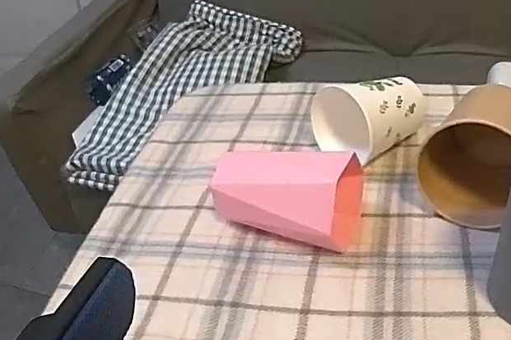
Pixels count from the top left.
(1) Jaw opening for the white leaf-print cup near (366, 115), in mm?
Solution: 63 mm
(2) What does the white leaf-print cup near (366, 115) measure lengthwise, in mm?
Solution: 98 mm
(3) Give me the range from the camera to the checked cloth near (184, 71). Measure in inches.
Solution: 36.4 in
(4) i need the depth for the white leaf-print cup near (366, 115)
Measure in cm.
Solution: 38.3 cm
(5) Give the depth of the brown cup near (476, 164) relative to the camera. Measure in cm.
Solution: 41.2 cm
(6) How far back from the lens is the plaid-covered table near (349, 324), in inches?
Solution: 11.3 in
